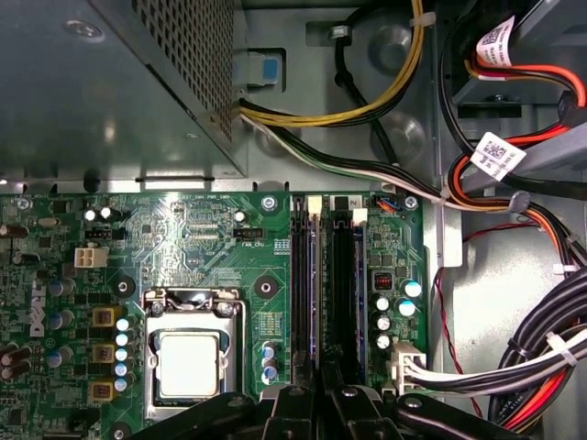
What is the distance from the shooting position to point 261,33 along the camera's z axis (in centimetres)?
20.7

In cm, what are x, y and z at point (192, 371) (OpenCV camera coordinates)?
(-5.0, 7.3, 17.9)

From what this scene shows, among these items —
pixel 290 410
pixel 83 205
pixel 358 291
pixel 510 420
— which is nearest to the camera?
pixel 290 410

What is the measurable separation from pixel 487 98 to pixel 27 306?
265mm

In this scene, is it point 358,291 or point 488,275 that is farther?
point 488,275

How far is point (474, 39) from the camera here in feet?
0.465

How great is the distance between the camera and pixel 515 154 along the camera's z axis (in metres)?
0.109

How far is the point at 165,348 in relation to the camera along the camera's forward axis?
0.180 metres

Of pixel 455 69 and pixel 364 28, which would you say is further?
pixel 364 28

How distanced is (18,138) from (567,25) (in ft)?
0.640

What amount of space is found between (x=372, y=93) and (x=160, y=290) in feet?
0.509

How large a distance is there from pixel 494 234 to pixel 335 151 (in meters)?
0.098

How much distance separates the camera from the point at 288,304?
18.3 cm

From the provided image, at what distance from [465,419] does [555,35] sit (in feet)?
0.437

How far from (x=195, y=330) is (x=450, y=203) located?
139 millimetres

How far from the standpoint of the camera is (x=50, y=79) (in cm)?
8.2

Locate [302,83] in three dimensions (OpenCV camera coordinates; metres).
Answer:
(0.006, -0.079, 0.203)

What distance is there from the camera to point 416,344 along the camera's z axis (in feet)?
0.583

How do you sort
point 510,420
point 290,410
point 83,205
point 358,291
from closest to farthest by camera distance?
point 290,410 → point 510,420 → point 358,291 → point 83,205

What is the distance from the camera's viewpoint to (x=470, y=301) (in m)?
0.195

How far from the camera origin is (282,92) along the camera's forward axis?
0.204 meters

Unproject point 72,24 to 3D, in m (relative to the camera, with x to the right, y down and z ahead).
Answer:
(-0.038, -0.035, 0.062)

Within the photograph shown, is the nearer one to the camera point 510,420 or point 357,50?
point 510,420
